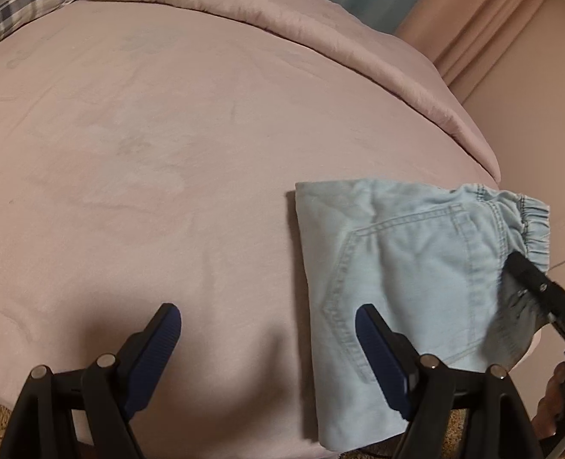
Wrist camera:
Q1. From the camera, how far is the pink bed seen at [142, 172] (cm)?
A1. 19.3 centimeters from the camera.

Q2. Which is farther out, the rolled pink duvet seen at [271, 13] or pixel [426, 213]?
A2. The rolled pink duvet seen at [271, 13] is farther.

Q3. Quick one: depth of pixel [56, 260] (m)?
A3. About 0.128 meters from the camera.

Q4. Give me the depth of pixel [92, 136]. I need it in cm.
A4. Somewhere near 18.8 centimeters.

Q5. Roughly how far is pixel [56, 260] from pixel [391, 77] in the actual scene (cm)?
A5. Roughly 76.4 centimeters in a straight line.

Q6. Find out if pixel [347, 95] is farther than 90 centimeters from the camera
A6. No.

